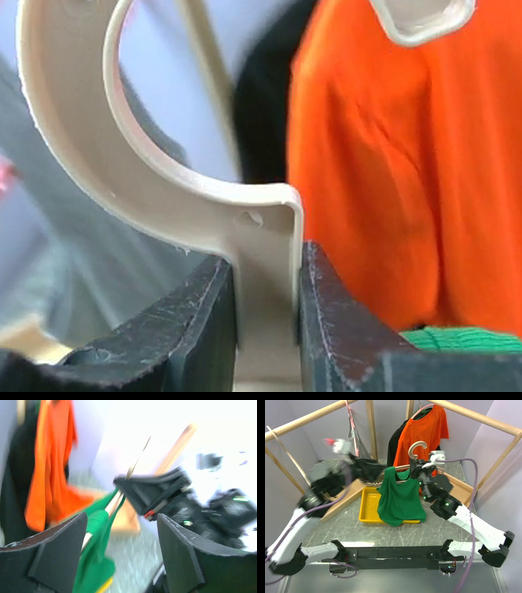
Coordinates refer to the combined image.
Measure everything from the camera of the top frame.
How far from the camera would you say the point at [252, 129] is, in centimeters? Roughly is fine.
35 centimeters
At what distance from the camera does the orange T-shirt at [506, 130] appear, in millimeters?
373 millimeters
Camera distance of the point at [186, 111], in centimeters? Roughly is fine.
72 centimeters
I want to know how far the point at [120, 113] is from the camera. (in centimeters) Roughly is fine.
10 centimeters
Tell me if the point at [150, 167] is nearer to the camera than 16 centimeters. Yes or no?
yes
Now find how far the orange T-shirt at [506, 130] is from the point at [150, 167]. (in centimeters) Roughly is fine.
33 centimeters
